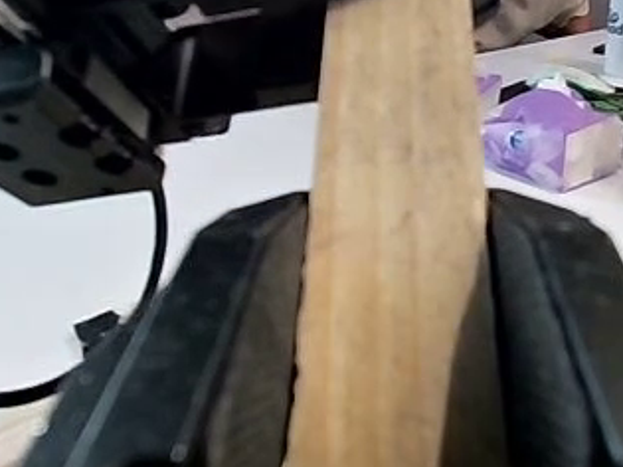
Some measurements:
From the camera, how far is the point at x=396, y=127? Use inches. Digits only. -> 3.9
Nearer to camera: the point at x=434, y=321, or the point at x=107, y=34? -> point at x=434, y=321
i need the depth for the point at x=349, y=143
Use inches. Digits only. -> 3.9
